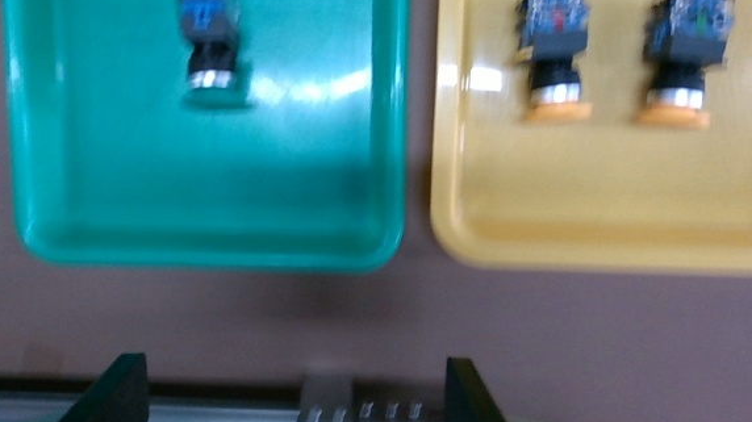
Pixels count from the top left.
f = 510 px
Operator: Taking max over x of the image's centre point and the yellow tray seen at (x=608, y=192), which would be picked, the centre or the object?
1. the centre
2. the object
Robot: 2.
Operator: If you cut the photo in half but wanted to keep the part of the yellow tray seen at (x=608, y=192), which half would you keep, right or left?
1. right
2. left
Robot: 1.
